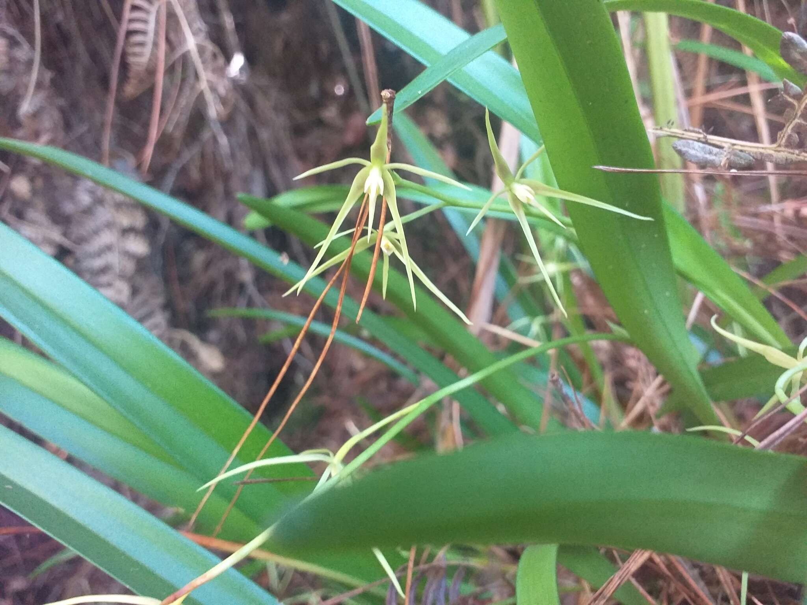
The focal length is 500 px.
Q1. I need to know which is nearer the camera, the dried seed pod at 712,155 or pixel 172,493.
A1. the dried seed pod at 712,155

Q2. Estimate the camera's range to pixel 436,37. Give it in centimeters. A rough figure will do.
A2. 20cm

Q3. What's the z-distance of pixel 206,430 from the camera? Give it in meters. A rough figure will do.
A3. 0.20m

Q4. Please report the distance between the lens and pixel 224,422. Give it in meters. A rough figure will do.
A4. 0.20m

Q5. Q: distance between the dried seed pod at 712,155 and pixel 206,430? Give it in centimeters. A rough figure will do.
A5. 20cm

